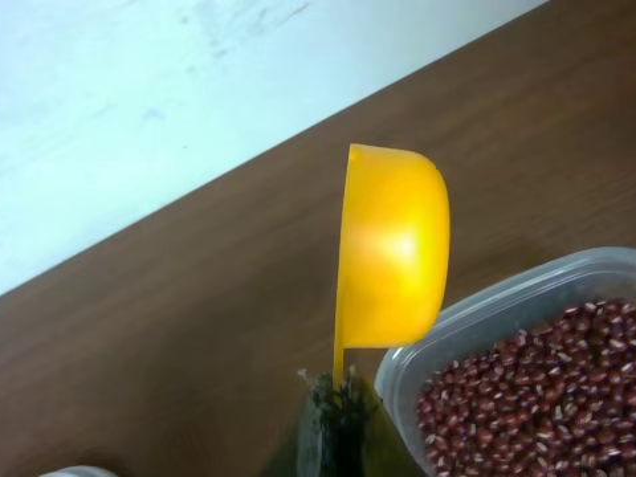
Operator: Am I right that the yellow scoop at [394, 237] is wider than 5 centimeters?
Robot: No.
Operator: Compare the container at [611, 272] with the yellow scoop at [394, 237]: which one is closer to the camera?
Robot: The yellow scoop.
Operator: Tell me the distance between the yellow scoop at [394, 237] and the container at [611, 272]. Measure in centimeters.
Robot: Around 15.8 centimeters.
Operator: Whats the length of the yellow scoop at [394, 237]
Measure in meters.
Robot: Around 0.053 meters.
